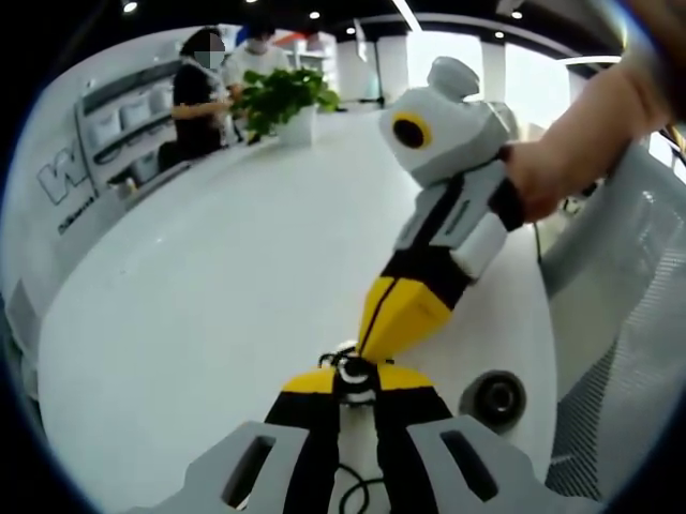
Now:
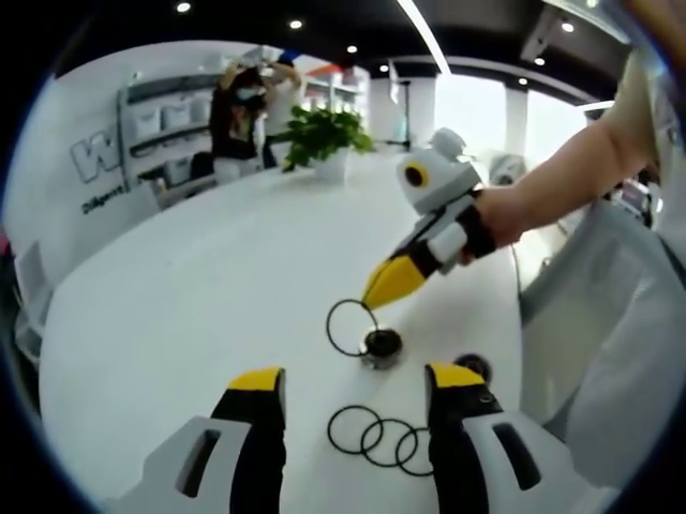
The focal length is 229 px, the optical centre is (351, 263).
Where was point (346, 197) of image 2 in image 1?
[313, 159]
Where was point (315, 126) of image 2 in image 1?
[272, 89]
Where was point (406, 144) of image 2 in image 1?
[380, 100]
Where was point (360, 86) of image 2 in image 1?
[327, 50]
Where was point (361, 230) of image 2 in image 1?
[329, 193]
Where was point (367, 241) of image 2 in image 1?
[336, 206]
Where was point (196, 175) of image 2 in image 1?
[165, 166]
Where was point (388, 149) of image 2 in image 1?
[361, 107]
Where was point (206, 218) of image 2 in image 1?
[163, 211]
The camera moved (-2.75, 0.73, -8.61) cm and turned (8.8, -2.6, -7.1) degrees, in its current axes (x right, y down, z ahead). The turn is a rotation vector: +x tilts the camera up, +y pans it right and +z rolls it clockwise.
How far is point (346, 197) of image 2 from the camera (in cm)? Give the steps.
Match in image 1: (313, 159)
Lens distortion: too large to triangulate
Depth ≈ 63.2 cm
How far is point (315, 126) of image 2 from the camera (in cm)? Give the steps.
Match in image 1: (272, 89)
Lens distortion: too large to triangulate
Depth ≈ 66.3 cm
